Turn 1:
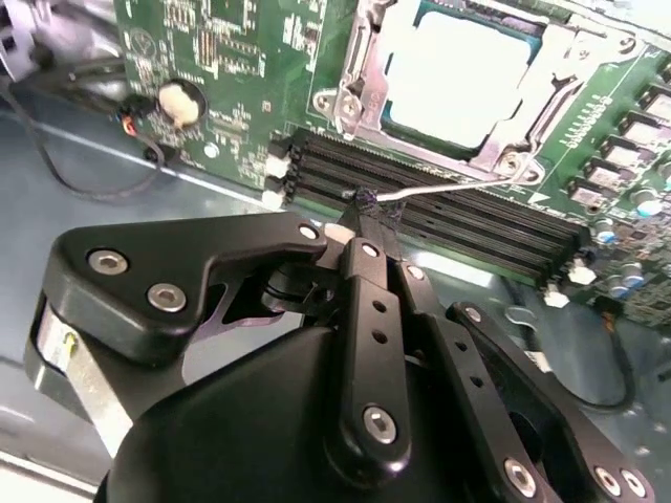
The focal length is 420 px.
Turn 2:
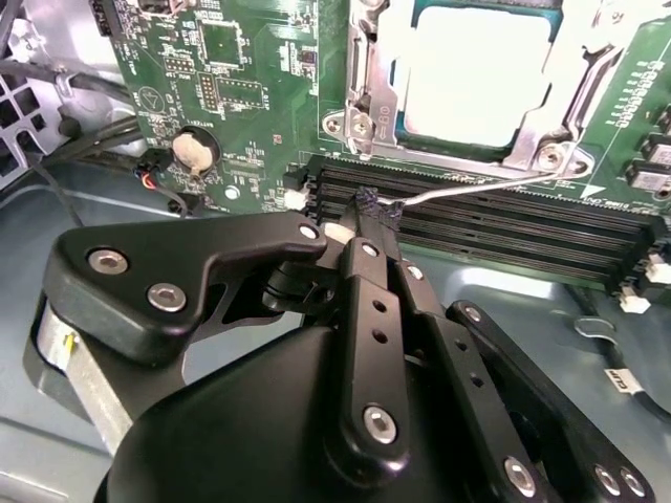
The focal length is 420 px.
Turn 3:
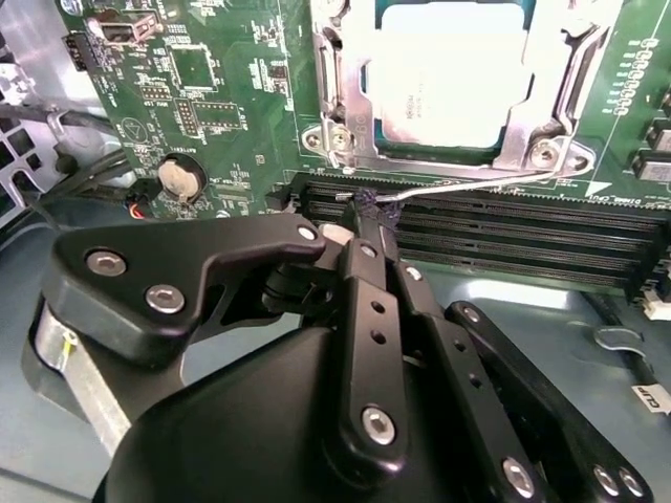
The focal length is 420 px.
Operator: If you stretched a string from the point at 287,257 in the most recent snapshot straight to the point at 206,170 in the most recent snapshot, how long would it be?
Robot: Roughly 0.103 meters.
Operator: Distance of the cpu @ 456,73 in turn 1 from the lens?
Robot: The cpu @ 456,73 in turn 1 sits about 0.148 meters away.
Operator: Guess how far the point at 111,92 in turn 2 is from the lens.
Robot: Estimated at 0.205 meters.
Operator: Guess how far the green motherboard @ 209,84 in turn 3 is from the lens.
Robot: About 0.158 meters from the camera.
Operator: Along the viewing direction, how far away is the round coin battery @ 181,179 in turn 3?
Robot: Around 0.188 meters.
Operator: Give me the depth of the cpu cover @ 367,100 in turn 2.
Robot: It's about 0.153 meters away.
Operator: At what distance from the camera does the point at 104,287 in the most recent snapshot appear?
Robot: Somewhere near 0.067 meters.
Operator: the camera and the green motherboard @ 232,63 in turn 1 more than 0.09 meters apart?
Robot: Yes
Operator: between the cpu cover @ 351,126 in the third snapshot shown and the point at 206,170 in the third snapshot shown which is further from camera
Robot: The point at 206,170 in the third snapshot shown is further away.
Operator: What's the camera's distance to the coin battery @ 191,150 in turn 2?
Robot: That's 0.191 meters.
